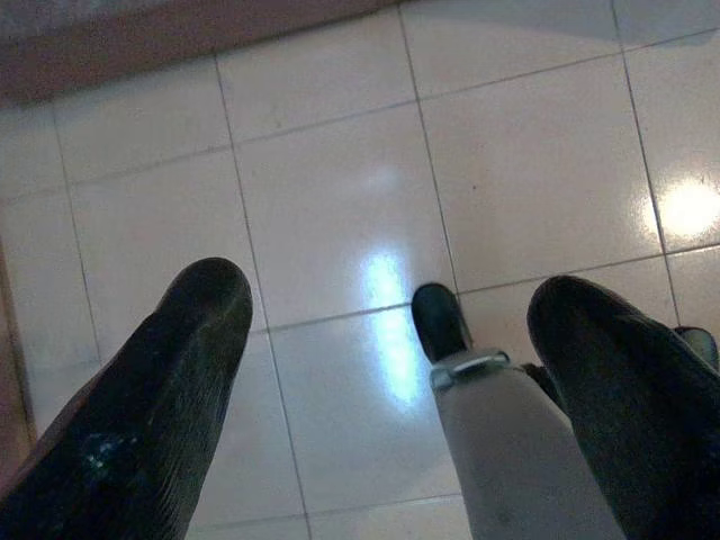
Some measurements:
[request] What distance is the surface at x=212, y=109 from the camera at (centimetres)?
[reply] 70.1
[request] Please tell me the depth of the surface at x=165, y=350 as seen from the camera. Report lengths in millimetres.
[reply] 67
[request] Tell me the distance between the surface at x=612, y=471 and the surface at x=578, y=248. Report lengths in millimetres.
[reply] 621
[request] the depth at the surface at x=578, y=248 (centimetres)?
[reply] 63.3
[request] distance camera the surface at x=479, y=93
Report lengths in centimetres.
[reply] 64.8
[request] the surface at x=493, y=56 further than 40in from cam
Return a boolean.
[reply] False
